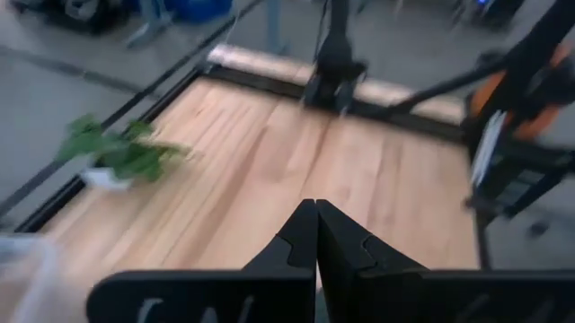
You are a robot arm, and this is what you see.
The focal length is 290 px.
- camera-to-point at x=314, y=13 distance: 327 centimetres
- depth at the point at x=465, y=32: 333 centimetres
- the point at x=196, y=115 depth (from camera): 71 centimetres
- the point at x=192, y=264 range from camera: 47 centimetres
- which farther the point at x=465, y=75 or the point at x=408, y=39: the point at x=408, y=39
